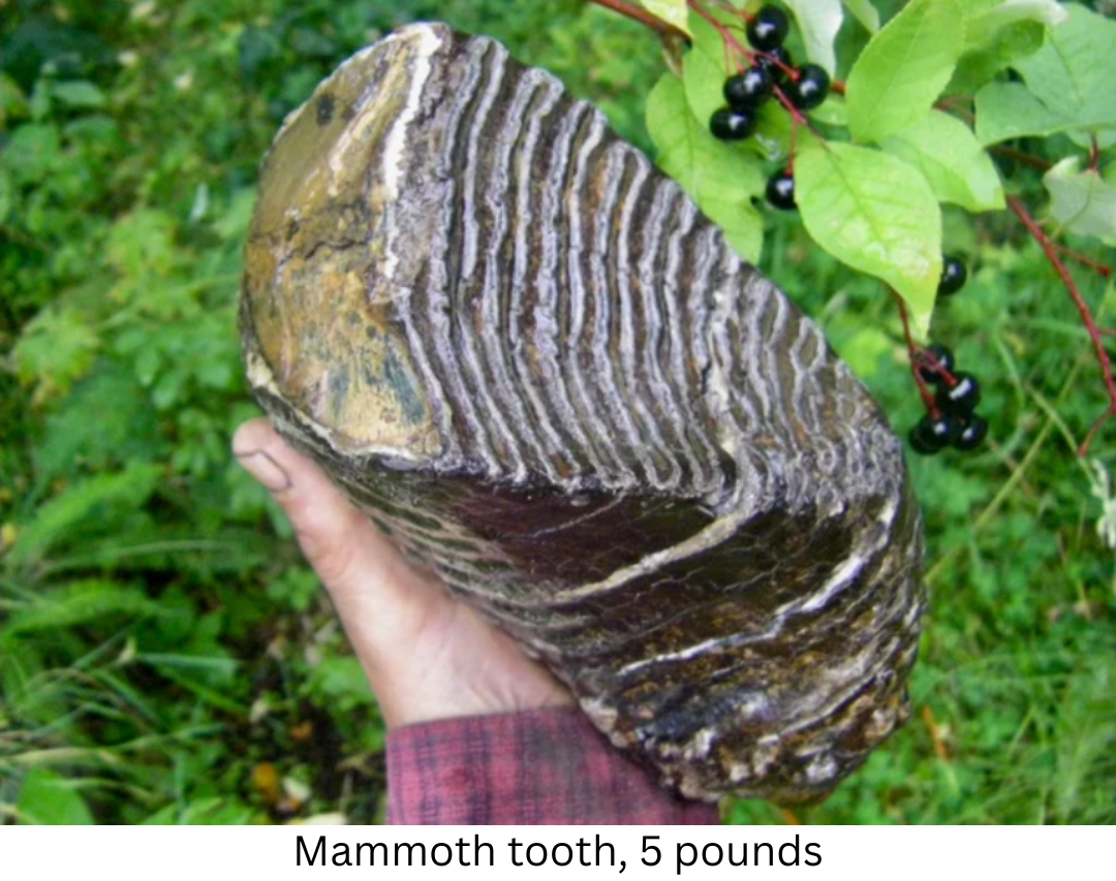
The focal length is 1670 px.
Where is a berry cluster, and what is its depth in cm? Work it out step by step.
Pixel: (949, 387)
Edge pixels: (944, 447), (949, 255)
Apparent span = sqrt((949 - 944)^2 + (447 - 255)^2) = 192 px
Physical span ≈ 5.4 cm
Depth = focal length * physical span / apparent span = 1670 * 5.4 / 192 = 47.0 cm
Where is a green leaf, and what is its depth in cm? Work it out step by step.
Pixel: (873, 219)
Edge pixels: (806, 140), (935, 294)
Apparent span = sqrt((935 - 806)^2 + (294 - 140)^2) = 201 px
Physical span ≈ 4.8 cm
Depth = focal length * physical span / apparent span = 1670 * 4.8 / 201 = 39.9 cm
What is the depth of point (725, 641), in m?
0.448
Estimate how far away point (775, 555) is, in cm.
42.4
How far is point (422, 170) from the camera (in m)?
0.409
